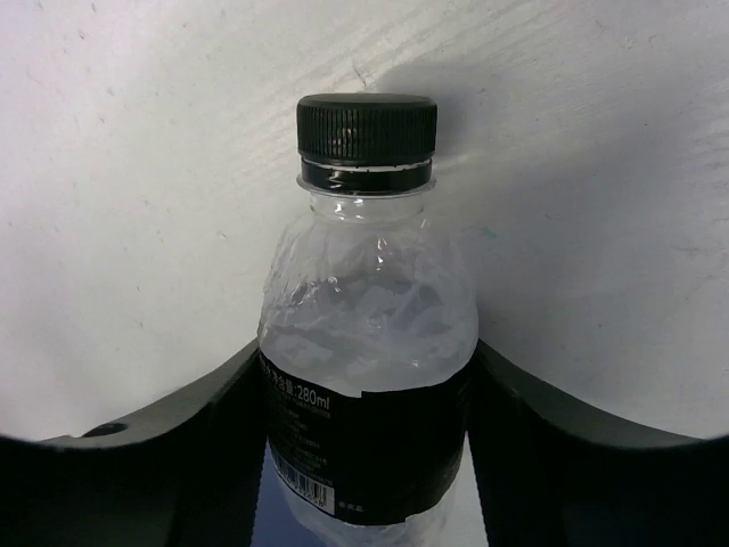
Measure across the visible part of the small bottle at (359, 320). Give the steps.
Real size ≈ 5.6 cm
Edge pixels: (261, 320), (476, 320)
Size in pixels = 476 − 261 = 215 px
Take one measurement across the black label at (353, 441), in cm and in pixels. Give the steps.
Real size ≈ 5.3 cm
Edge pixels: (269, 437), (461, 448)
Size in pixels = √((461 − 269)² + (448 − 437)²) = 192 px
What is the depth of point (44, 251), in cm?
24.9
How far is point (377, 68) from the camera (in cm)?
11.8
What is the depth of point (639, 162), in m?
0.102
